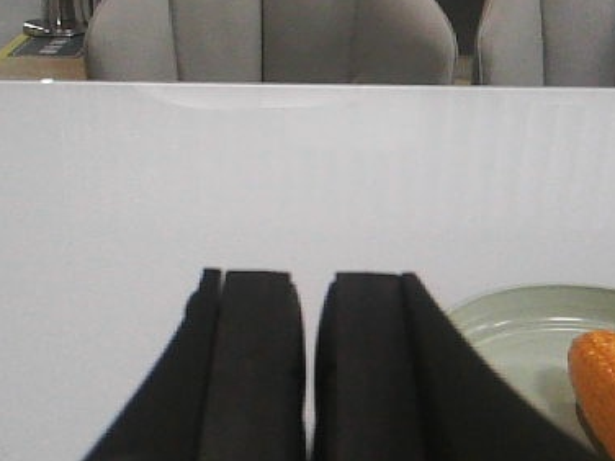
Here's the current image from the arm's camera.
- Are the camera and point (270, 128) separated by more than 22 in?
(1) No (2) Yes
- (2)
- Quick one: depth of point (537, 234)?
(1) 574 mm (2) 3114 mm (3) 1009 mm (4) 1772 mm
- (1)
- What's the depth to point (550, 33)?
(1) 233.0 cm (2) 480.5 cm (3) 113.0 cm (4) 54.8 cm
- (3)
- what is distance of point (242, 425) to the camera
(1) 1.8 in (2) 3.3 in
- (2)
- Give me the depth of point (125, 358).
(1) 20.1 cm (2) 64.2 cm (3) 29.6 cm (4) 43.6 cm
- (4)
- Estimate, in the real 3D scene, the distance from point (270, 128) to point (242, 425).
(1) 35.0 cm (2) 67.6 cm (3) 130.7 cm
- (2)
